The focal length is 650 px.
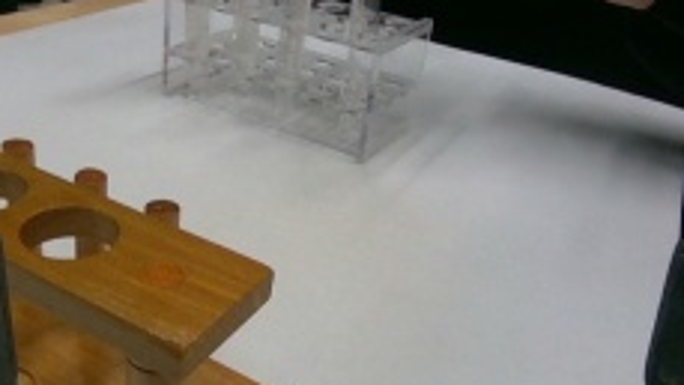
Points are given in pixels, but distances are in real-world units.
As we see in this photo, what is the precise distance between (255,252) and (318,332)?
0.195 feet

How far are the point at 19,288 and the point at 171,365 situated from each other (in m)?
0.042

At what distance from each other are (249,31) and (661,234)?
0.267m

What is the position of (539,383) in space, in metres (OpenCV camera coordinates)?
(0.075, 0.074, 0.254)

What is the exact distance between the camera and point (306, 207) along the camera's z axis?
0.341 m

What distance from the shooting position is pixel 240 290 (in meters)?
0.136

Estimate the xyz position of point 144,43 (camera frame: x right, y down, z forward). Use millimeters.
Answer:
(-165, -124, 535)

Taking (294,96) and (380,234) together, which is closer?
(380,234)

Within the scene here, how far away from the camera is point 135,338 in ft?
0.397

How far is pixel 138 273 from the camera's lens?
0.135m

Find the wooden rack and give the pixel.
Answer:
(7, 222)

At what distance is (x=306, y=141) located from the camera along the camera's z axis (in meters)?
0.412

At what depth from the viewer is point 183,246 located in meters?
0.146

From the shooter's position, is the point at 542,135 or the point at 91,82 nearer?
the point at 91,82

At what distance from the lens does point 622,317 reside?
302 millimetres

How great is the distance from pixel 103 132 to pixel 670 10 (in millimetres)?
351

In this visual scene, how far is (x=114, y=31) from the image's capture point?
55.0 centimetres

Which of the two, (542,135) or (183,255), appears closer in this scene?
(183,255)
